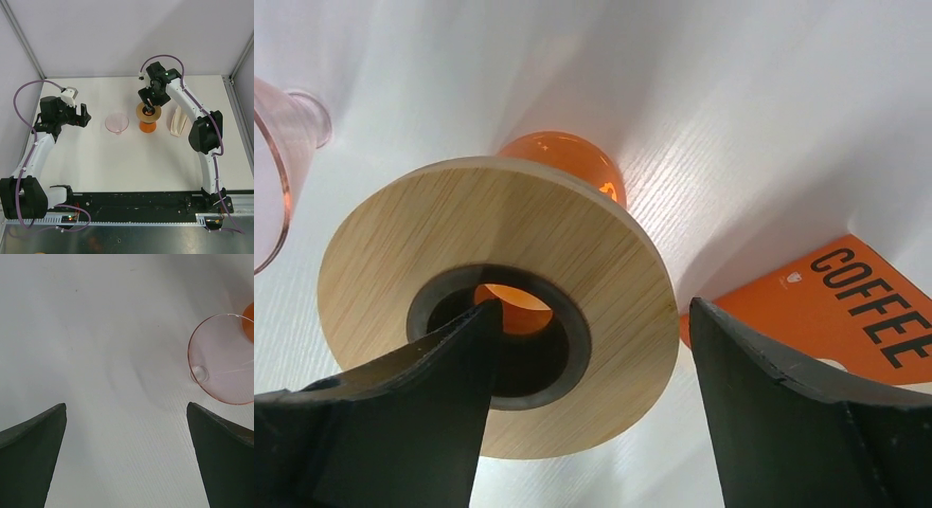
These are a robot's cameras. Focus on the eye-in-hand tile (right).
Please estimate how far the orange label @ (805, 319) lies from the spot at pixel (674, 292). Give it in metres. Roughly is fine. Roughly 0.09 m in a straight line.
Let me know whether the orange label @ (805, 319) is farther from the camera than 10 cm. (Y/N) Y.
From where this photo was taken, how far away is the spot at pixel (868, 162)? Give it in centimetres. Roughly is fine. Approximately 24 cm.
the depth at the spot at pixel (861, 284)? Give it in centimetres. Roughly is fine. 22 cm or so.
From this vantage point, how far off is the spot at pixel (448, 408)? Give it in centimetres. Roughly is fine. 10 cm.
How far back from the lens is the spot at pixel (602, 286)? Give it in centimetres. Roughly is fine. About 13 cm from the camera.
